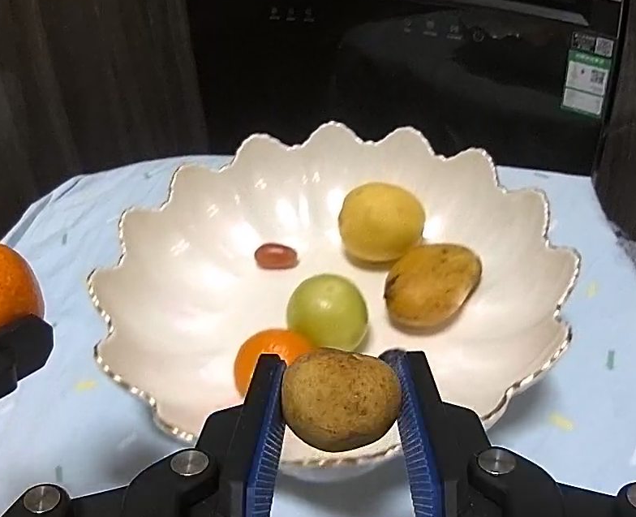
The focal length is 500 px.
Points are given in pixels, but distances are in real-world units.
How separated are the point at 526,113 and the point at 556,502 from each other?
1.617ft

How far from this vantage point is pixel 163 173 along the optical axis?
0.485 m

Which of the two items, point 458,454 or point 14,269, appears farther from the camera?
point 14,269

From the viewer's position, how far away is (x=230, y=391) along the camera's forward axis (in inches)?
10.92

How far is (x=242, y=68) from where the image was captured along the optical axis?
0.675 meters

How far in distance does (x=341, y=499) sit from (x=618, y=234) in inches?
11.59

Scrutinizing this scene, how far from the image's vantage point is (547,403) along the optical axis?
25.8cm

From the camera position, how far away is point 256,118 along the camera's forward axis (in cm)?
71.8

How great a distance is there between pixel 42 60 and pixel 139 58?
16.7 centimetres

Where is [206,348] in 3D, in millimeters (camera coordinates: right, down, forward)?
(-70, 56, 304)

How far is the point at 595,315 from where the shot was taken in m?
0.298

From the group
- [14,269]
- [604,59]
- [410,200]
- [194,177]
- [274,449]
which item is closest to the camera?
[274,449]

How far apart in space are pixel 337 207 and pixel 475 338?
15.1 cm

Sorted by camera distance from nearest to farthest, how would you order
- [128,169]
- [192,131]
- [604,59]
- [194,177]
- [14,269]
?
[14,269] < [194,177] < [604,59] < [128,169] < [192,131]

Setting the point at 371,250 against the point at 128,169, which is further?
the point at 128,169

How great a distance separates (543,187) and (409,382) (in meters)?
0.356

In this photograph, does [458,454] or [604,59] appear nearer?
[458,454]

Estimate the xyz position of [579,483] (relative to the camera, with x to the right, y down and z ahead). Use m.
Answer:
(0.134, 0.118, 0.216)

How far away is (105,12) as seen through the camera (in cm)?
59.6

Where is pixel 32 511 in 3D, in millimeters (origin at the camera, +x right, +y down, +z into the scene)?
(-48, 42, 65)

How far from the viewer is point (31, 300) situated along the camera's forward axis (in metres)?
0.144

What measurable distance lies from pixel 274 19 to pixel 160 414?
0.535m

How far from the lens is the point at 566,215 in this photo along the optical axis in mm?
372
